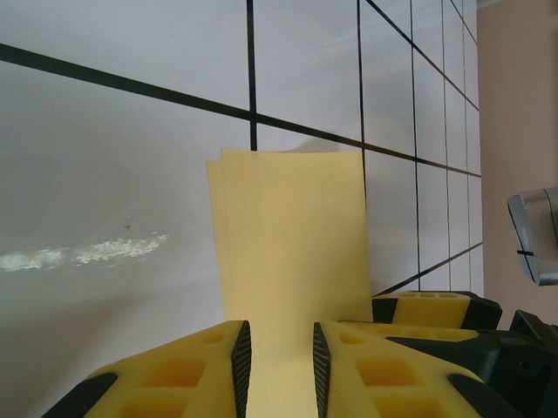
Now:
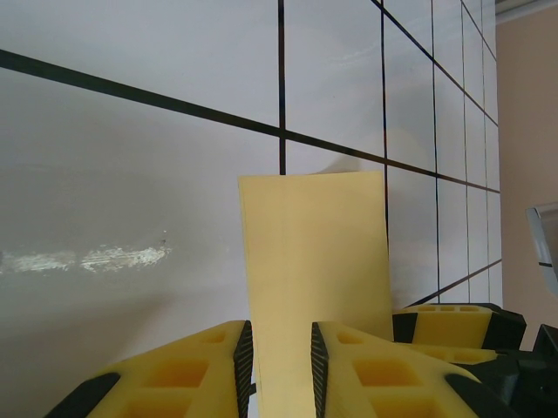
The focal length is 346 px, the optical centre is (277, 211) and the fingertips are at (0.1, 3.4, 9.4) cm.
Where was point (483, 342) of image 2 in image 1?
[462, 323]
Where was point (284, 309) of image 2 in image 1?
[260, 297]
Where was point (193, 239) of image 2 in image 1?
[161, 227]
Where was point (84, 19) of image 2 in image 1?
out of view
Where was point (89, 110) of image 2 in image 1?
[46, 93]
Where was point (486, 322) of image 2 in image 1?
[465, 307]
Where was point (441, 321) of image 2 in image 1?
[421, 306]
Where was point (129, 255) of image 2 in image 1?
[95, 248]
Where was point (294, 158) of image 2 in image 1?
[265, 142]
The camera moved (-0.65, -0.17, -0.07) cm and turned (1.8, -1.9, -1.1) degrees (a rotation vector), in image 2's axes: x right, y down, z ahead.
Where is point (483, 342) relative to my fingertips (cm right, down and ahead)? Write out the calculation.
Same point in image 1: (462, 323)
Lens distortion: small, but the parallax is too slight for a reliable depth
Depth by eye ≈ 18.9 cm
Right of the camera ≈ 11.4 cm
Down from the camera ≈ 7.3 cm
Offset = (right, down, depth) - fingertips = (11.4, 7.3, 18.9) - (0.1, 3.4, 9.4) = (11.3, 3.9, 9.5) cm
Would the fingertips close on that exact spot? no
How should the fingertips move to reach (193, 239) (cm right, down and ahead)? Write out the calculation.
Same point in image 1: (161, 227)
Lens distortion: small
With the camera's turn undone = (161, 227) rotated by (-1.8, 1.9, 1.1) degrees = (173, 236)
Parallax in x = 173 - 193 = -20 px
Pixels from centre = 173 - 277 = -104 px
Depth = (focal length × move right - pixels from centre × move ahead) / parallax = (346 × (-0.65) - (-104) × (-0.07)) / (-20) = (-224.9 - 7.28) / (-20) = -232.18 / (-20) = 11.6 cm
Right of the camera = (x - centre x) × depth / focal length = (193 - 277) × 11.6 / 346 = -2.8 cm
Down from the camera = (y - centre y) × depth / focal length = (239 - 211) × 11.6 / 346 = 0.9 cm
Offset = (right, down, depth) - fingertips = (-2.8, 0.9, 11.6) - (0.1, 3.4, 9.4) = (-2.9, -2.5, 2.2) cm
Would the fingertips close on that exact spot? no
